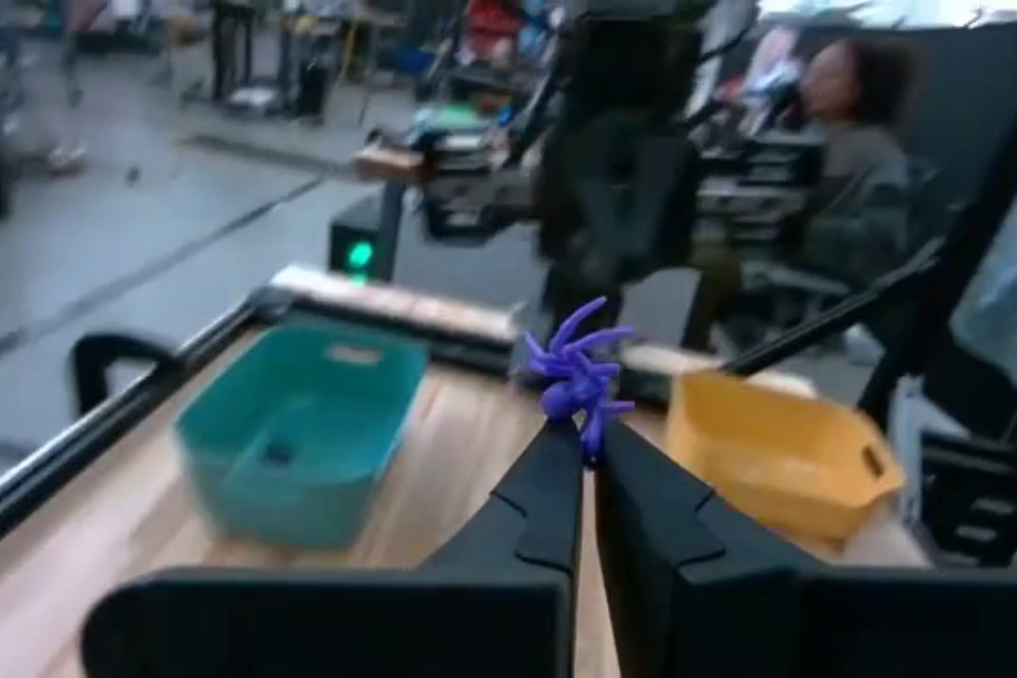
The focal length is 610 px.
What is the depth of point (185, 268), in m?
2.790
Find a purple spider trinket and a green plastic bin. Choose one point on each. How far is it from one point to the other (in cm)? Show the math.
Purple spider trinket: pixel (569, 366), depth ≈ 11.2 cm
Green plastic bin: pixel (289, 430), depth ≈ 54.7 cm
Offset in the image plane ≈ 23.8 cm
Depth offset = 54.7 - 11.2 = 43.5 cm
Straight-line distance = √(offset in the image plane² + depth offset²) = √(23.8² + 43.5²) = 49.6 cm
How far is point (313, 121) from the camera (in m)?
5.561
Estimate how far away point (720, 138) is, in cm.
28.1
